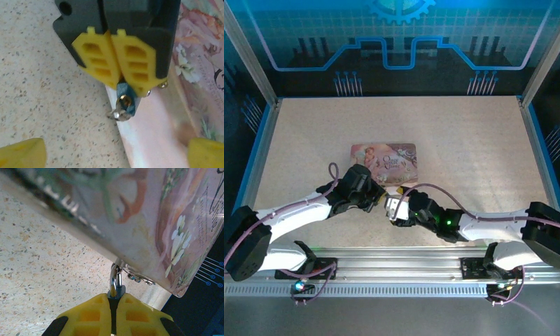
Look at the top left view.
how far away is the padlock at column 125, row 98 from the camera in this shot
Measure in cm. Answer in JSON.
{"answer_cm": 11.3}

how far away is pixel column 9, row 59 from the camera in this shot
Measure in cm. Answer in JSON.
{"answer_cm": 17.4}

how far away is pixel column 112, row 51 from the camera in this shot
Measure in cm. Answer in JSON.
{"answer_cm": 9.3}

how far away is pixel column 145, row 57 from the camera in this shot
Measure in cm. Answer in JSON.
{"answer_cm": 8.7}

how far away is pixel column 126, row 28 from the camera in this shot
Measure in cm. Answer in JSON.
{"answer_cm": 7.3}

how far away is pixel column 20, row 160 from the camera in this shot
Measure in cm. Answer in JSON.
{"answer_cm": 7.2}

